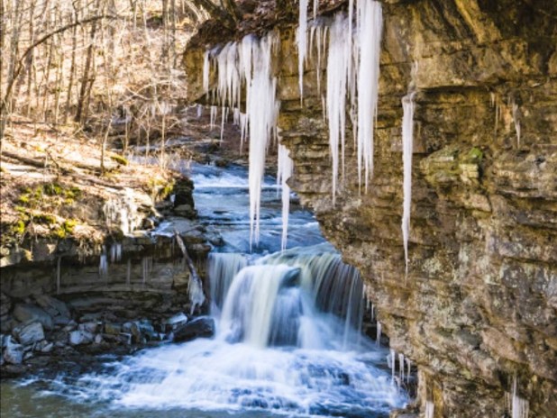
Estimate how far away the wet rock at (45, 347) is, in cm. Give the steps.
Edge pixels: (34, 346), (53, 346)
Actual size ~ 33.5 cm
Apparent size = 53 - 34 = 19 px
Focal length ~ 700 px
Distance = focal length * actual size / apparent size = 700 * 33.5 / 19 = 1234.2 cm
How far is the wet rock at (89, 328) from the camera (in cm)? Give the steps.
Edge pixels: (78, 326), (97, 328)
Actual size ~ 36.0 cm
Apparent size = sqrt((97 - 78)**2 + (328 - 326)**2) = 19 px
Distance = focal length * actual size / apparent size = 700 * 36.0 / 19 = 1326.3 cm
